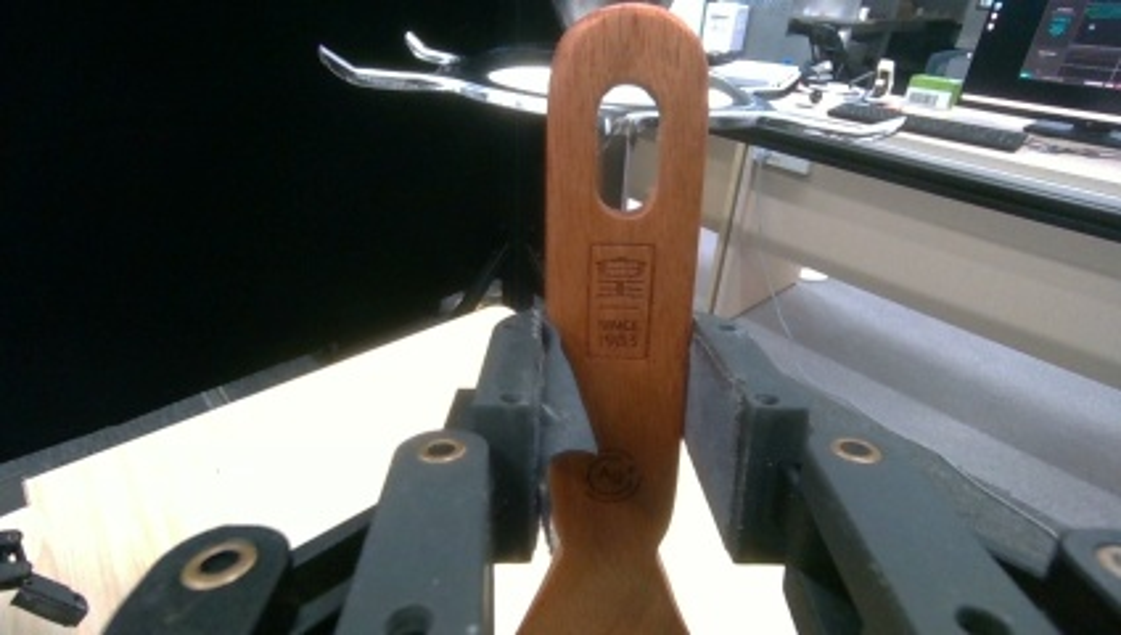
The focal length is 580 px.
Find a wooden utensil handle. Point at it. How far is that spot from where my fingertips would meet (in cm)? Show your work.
Where the fingertips would meet: at (604, 361), depth ~ 11.2 cm
Wooden utensil handle: at (619, 255), depth ~ 9.4 cm
Forward = object depth - fingertip depth = 9.4 - 11.2 = -1.8 cm
Right of the fingertips ~ 0.1 cm
Down from the fingertips ~ -1.9 cm
Straight-line distance = sqrt(forward**2 + right**2 + down**2) = sqrt((-1.8)**2 + 0.1**2 + (-1.9)**2) = 2.6 cm
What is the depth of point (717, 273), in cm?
194.6
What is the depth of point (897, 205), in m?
1.525
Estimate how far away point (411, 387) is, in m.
0.644
